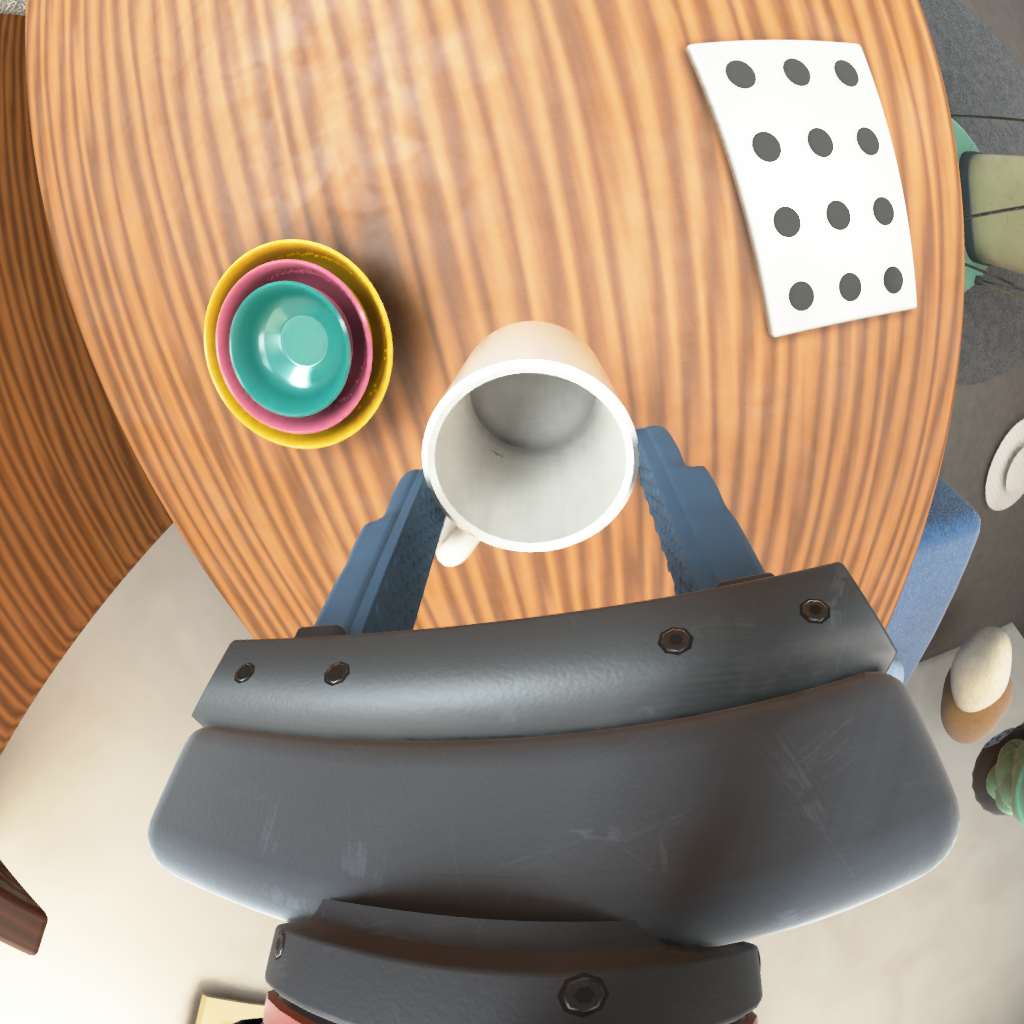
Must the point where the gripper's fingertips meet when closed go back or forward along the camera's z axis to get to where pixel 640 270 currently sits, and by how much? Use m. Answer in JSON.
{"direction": "forward", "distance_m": 0.122}

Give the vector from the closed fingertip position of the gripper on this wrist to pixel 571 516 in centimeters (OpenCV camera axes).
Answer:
(1.4, 1.4, 1.3)

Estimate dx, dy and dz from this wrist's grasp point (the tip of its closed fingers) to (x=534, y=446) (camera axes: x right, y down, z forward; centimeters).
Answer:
(0.3, -1.8, 6.2)

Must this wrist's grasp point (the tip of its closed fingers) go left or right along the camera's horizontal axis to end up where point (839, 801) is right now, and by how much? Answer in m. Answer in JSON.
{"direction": "right", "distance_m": 0.025}

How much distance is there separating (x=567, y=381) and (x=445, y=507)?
8.5cm

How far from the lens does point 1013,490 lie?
109.3 cm

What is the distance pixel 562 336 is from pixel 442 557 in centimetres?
9.6

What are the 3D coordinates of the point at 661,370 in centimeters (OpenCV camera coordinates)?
(10.8, -10.2, 31.2)

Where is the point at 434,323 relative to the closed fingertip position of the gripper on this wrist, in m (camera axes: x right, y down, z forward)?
(-0.062, -0.120, 0.152)

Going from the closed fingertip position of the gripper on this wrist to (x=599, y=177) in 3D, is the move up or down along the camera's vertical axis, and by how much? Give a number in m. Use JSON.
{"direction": "up", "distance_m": 0.202}

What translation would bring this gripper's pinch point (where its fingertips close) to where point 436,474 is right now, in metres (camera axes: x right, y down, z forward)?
(-0.032, 0.001, -0.006)

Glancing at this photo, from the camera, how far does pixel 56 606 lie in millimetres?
328

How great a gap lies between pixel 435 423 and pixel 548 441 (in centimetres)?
8.8

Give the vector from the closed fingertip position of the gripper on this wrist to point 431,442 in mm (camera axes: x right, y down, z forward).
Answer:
(-32, -8, -13)

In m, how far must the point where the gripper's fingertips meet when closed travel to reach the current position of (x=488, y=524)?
0.025

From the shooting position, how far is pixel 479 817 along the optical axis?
4.2 cm

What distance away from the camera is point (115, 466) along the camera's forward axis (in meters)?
0.442

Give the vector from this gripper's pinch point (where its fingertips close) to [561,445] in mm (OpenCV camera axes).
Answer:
(15, -18, 59)

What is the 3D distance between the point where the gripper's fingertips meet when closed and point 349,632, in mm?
82

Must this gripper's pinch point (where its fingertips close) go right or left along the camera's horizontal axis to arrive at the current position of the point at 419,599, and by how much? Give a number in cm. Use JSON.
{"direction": "left", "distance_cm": 3.4}
